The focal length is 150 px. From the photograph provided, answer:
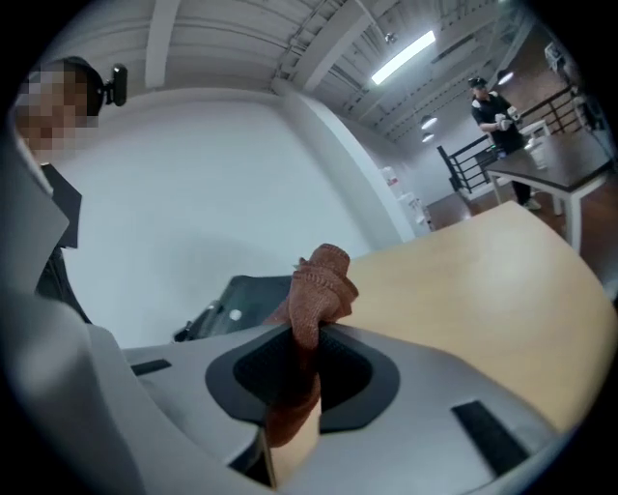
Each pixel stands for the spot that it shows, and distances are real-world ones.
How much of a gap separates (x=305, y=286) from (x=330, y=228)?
100.8 cm

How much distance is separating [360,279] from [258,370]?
2.147 feet

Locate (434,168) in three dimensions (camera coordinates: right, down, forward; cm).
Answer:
(399.3, -248.7, 346.0)

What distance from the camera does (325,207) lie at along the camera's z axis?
1.131 meters

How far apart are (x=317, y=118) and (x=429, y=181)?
4679 millimetres

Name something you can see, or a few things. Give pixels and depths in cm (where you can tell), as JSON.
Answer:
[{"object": "cloth", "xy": [318, 280], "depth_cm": 10.5}, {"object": "calculator", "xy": [241, 296]}]

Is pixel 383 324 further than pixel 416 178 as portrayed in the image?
No

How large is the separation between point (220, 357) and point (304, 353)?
0.193 feet

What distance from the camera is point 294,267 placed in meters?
0.796

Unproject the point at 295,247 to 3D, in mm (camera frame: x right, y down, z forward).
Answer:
(-79, 10, 853)

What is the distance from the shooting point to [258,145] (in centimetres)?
96.7

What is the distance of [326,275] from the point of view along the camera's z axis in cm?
10.8

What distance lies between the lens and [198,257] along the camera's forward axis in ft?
1.834

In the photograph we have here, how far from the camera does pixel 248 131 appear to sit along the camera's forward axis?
3.158 feet

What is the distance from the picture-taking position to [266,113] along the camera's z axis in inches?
45.56

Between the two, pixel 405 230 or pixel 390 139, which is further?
pixel 390 139

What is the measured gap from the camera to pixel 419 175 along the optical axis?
12.541ft

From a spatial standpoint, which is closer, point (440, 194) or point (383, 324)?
point (383, 324)
